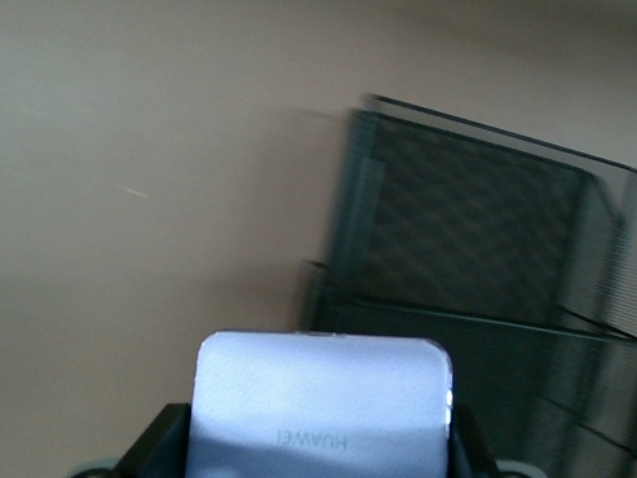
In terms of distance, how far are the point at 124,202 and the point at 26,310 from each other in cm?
11.3

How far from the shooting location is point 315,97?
0.423 metres

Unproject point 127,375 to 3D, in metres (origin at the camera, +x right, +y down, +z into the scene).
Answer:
(-0.156, 0.112, 0.421)

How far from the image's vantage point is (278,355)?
153mm

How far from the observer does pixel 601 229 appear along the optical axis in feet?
1.468

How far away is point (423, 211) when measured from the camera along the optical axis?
0.445 metres

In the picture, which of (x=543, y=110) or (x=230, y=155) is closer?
(x=230, y=155)

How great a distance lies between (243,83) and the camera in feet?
1.357

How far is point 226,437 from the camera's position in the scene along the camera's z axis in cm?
14.8

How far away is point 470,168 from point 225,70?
0.229m

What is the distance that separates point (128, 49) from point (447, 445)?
37.9 cm

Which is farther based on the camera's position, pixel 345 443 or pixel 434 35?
pixel 434 35

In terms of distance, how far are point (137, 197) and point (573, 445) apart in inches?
16.69

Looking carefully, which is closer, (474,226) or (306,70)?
(306,70)

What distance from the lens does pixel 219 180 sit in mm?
418

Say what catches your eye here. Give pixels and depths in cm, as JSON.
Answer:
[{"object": "small lilac phone", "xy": [315, 428], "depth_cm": 14.6}]

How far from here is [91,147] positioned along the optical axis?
1.318 ft

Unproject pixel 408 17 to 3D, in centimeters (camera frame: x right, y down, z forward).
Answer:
(7.9, -19.2, 42.8)
